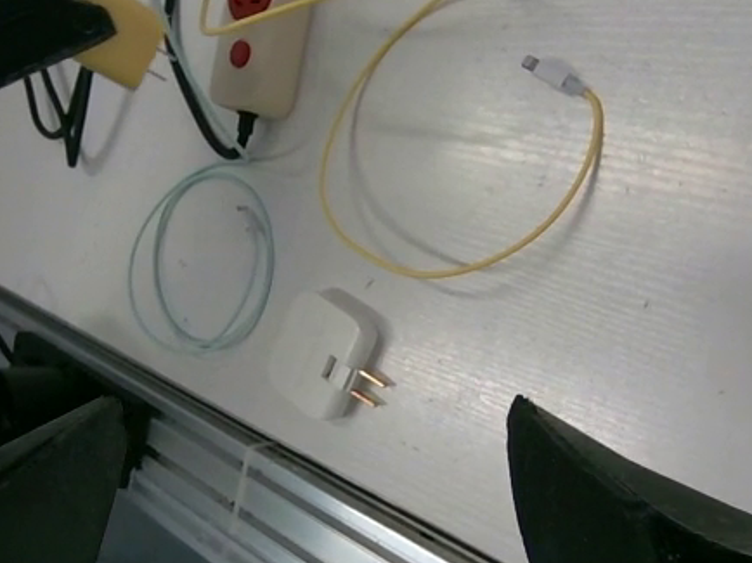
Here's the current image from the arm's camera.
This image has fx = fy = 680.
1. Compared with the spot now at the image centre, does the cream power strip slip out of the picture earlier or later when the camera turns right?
earlier
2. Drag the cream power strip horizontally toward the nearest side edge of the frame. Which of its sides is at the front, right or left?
left
